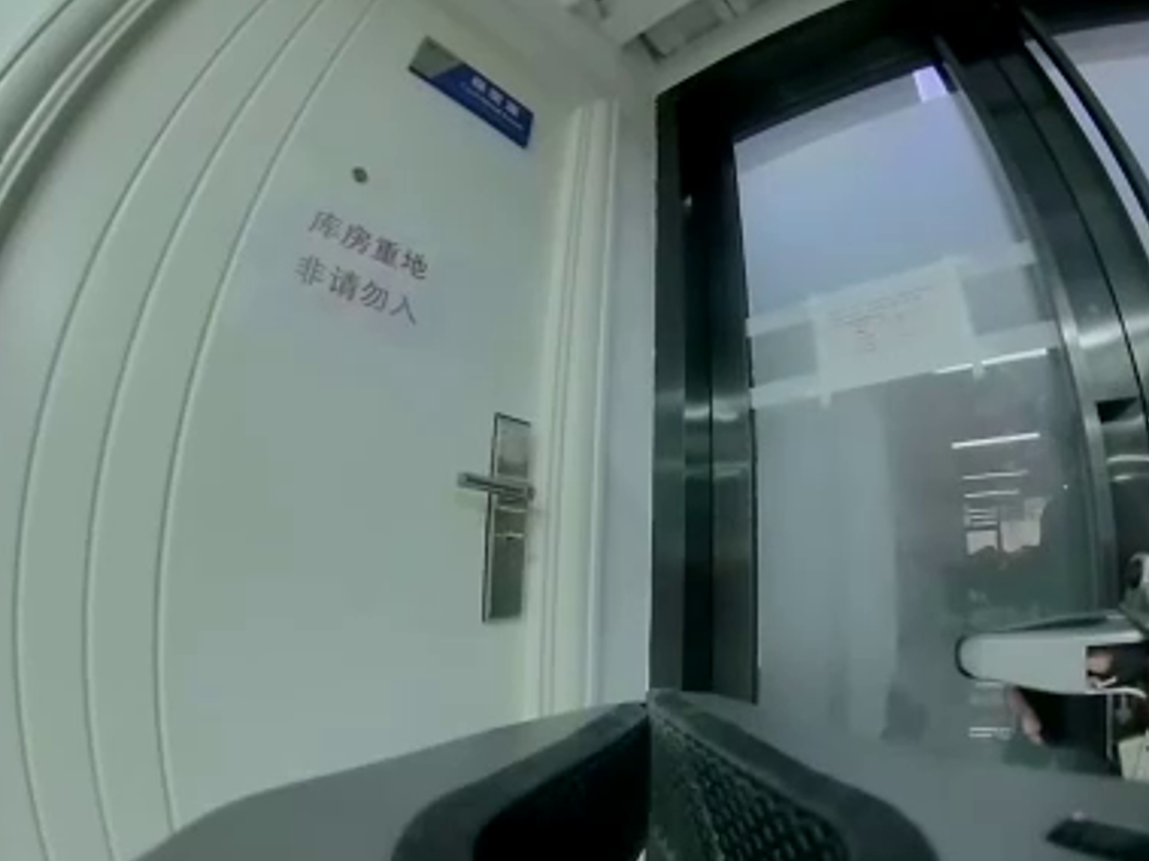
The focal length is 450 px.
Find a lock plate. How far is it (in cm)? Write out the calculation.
Position in the image: (504, 556)
Edges: (503, 620), (511, 417)
Size in the image = sqrt((511 - 503)^2 + (620 - 417)^2) = 203 px
Physical size: about 33.7 cm
Depth = focal length * physical size / size in the image = 450 * 33.7 / 203 = 74.7 cm
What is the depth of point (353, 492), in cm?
54.3
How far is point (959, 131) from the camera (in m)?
0.797
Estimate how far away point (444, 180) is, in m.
0.687
